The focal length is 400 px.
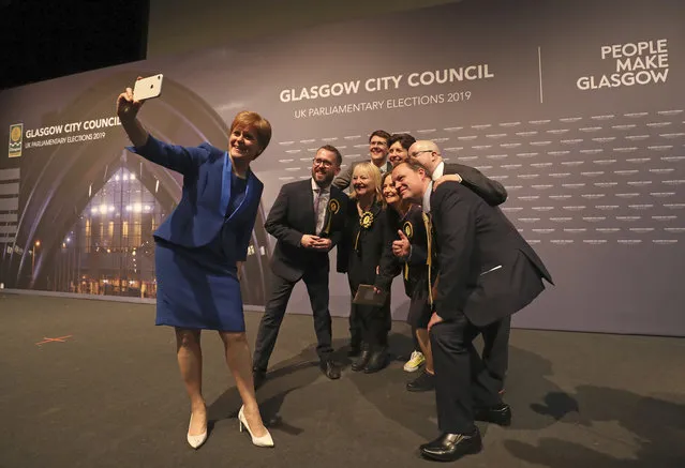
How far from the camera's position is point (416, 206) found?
2168 mm

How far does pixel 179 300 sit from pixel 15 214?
5854 millimetres

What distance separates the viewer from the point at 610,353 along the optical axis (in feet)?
9.07

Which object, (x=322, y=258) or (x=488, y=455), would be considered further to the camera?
(x=322, y=258)

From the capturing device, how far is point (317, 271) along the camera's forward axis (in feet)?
7.67

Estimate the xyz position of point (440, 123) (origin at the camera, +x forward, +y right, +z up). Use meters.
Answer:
(3.84, 0.93, 1.05)

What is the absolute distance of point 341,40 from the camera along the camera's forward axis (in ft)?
13.7

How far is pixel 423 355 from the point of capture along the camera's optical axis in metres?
2.32

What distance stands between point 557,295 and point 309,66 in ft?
10.8

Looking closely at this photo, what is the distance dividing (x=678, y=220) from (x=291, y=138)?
352 cm

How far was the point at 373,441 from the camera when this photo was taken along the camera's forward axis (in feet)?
5.09

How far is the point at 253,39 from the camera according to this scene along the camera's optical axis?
4492 millimetres

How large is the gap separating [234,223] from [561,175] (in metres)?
3.03

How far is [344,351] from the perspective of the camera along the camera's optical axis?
2863 mm

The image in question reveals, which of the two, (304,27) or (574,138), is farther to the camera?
(304,27)

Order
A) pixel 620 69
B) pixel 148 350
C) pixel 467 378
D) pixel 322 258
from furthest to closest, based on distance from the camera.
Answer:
1. pixel 620 69
2. pixel 148 350
3. pixel 322 258
4. pixel 467 378

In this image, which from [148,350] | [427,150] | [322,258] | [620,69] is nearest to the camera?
[427,150]

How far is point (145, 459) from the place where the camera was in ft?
4.65

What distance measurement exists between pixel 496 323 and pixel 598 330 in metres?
2.14

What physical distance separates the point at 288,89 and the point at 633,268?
3637mm

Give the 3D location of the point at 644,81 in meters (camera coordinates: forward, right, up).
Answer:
(3.29, 2.47, 1.24)

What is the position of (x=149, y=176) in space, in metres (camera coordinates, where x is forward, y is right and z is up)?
(4.90, -2.34, 0.70)

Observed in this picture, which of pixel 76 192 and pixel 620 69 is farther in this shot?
pixel 76 192
